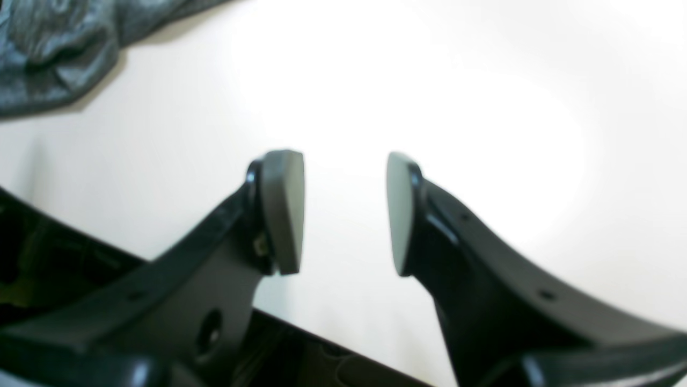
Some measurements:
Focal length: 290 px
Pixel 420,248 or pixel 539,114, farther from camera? Pixel 539,114 is farther.
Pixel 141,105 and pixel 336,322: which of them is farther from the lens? Probably pixel 141,105.
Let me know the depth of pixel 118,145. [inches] Depth: 7.6 in.
